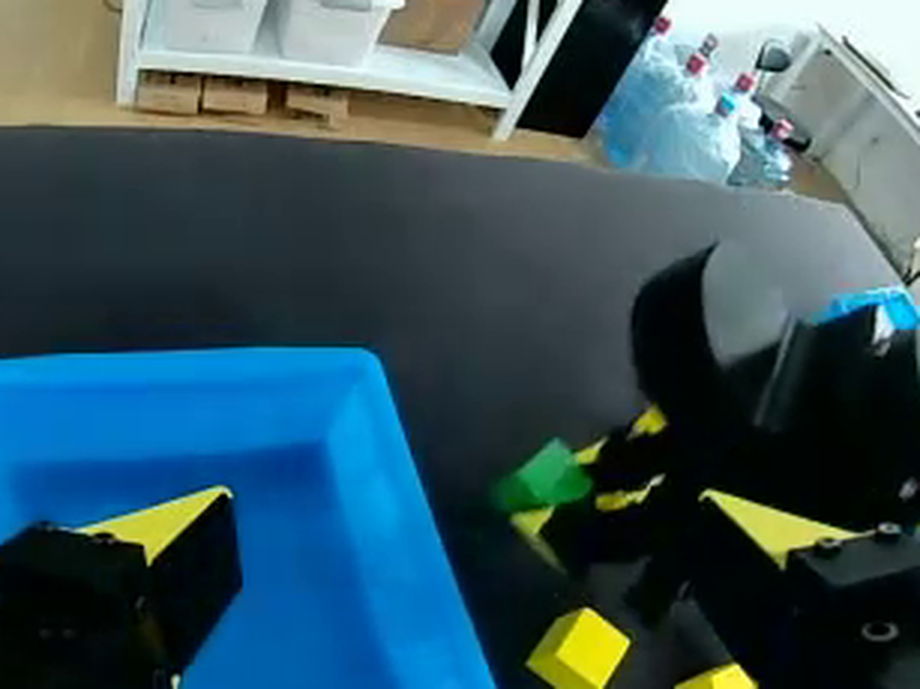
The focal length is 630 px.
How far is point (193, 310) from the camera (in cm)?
31.1
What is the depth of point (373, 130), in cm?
170.9
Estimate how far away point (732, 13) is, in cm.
252.8
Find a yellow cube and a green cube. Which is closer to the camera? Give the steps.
Yellow cube: pixel (585, 645), depth ≈ 24.2 cm
Green cube: pixel (549, 480), depth ≈ 28.5 cm
Compare the depths: 24.2 < 28.5
Closer: yellow cube
